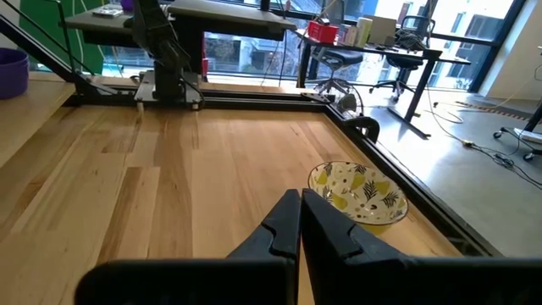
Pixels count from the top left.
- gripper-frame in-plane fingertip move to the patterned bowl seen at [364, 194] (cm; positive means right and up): [11, -13]
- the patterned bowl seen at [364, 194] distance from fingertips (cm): 29
